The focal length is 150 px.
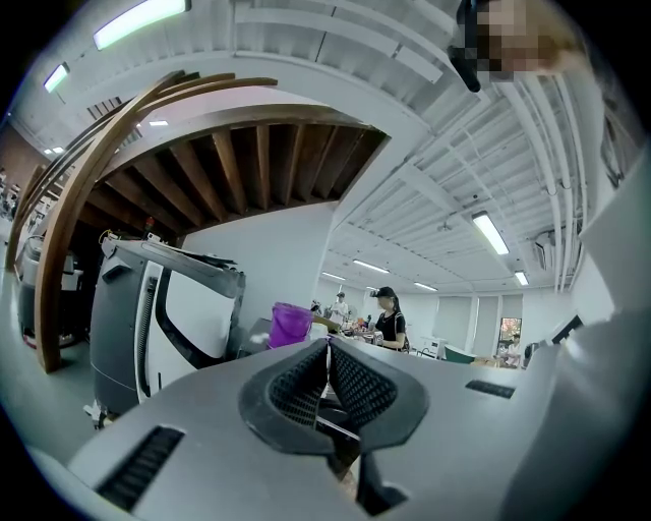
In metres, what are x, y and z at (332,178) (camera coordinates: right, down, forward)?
(0.081, -1.008, 1.696)

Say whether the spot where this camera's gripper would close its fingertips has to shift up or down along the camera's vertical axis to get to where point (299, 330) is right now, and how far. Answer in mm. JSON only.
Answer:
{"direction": "down", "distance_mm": 192}

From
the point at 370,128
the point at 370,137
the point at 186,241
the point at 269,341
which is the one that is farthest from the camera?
the point at 186,241

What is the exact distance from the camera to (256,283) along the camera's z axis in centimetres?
173.1

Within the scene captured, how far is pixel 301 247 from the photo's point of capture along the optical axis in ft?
6.497

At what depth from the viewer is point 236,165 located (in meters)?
1.088

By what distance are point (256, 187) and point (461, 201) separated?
252.2 cm

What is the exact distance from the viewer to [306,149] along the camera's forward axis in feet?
3.918

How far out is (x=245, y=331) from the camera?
161.1 centimetres

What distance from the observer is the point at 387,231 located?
2.907 metres

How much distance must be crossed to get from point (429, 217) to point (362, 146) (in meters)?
1.568

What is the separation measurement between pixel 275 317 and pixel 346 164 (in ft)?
5.826

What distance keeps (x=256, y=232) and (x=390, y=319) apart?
187.7 cm

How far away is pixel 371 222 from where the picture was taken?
2761 mm

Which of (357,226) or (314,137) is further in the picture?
(357,226)

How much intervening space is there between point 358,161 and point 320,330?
1.717 meters

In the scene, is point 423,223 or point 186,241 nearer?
point 186,241

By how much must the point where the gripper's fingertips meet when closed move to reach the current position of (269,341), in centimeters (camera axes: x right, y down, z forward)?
(-22.2, 24.6, 41.9)

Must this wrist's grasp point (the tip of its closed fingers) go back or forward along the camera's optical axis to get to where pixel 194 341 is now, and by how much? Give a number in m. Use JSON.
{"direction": "forward", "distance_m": 0.354}

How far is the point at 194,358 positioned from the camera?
0.448m

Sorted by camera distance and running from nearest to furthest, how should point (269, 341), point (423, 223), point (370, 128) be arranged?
1. point (269, 341)
2. point (370, 128)
3. point (423, 223)

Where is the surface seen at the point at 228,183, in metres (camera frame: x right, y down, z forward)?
(-0.861, -0.706, 1.145)

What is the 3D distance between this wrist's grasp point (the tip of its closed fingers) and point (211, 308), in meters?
0.648

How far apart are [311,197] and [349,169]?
0.656m

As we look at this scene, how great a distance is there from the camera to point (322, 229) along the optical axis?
6.965ft

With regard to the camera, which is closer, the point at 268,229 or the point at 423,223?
the point at 268,229

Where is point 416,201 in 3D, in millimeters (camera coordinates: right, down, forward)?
(1290, -864, 1906)
